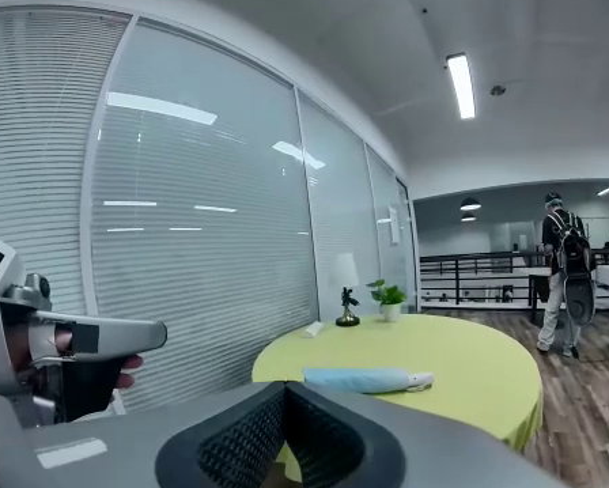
The z-distance from the camera to pixel (350, 384) is 43 centimeters.
Pixel (311, 371) appears at a camera distance of 47 centimeters.
Of pixel (204, 317) and pixel (326, 294), the one sitting further away is pixel (326, 294).
Pixel (471, 201) lies at roughly 379 centimeters from the camera.
Pixel (133, 268) sits 55 centimeters from the camera.
The Euclidean distance from pixel (133, 268) to pixel (326, 294) measures 107 centimeters.
Looking through the camera, pixel (283, 279) is about 106 centimeters away.
The distance of pixel (283, 279) from pixel (311, 371) is about 61 centimeters.
